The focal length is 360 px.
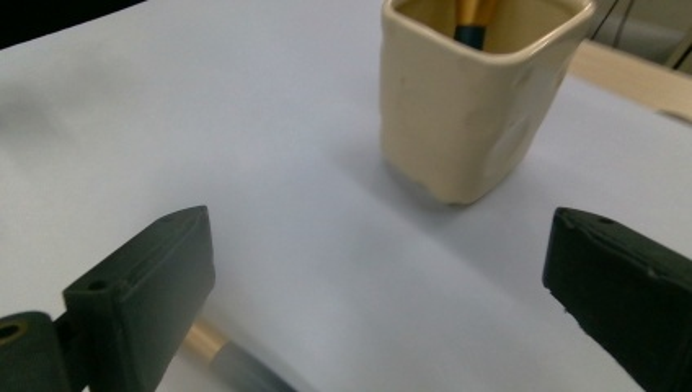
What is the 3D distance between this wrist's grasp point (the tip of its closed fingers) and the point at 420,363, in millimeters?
104

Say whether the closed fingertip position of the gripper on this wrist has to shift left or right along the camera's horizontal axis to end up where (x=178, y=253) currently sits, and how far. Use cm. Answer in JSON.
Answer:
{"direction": "left", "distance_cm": 4.4}

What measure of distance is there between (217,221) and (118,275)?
0.182 m

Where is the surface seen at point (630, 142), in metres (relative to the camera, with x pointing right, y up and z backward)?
(0.207, 0.038, -0.255)

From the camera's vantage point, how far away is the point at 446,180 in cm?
21.1

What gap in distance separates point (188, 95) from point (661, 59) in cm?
151.9

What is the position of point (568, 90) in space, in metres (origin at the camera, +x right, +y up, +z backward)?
(0.186, 0.087, -0.294)

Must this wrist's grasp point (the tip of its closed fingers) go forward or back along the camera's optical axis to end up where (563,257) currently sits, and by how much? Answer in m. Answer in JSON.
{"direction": "back", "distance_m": 0.030}

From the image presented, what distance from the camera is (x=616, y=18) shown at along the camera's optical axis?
1170 mm

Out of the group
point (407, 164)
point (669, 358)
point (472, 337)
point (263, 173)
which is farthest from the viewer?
point (263, 173)

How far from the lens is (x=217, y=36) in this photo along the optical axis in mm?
387

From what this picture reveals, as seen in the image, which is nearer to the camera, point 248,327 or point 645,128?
point 248,327

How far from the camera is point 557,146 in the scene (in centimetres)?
25.7

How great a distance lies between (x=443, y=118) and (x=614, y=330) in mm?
128

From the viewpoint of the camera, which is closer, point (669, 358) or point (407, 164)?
point (669, 358)

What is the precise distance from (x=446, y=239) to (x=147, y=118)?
269 millimetres

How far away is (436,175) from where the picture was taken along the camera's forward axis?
8.48 inches

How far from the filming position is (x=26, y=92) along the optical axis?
347 mm

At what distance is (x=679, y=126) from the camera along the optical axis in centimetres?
26.2

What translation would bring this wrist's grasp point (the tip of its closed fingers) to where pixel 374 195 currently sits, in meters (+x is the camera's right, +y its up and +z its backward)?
(0.011, 0.006, -0.129)

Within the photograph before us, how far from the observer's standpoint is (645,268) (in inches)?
2.54

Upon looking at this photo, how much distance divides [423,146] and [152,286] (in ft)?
0.557

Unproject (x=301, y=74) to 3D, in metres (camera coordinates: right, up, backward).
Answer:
(-0.042, 0.113, -0.332)

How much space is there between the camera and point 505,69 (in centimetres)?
14.6

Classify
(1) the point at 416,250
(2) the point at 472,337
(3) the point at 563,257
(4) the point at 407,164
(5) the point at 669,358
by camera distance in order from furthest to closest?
(4) the point at 407,164
(1) the point at 416,250
(2) the point at 472,337
(3) the point at 563,257
(5) the point at 669,358

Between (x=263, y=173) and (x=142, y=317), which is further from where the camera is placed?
(x=263, y=173)

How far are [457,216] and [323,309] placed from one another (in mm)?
102
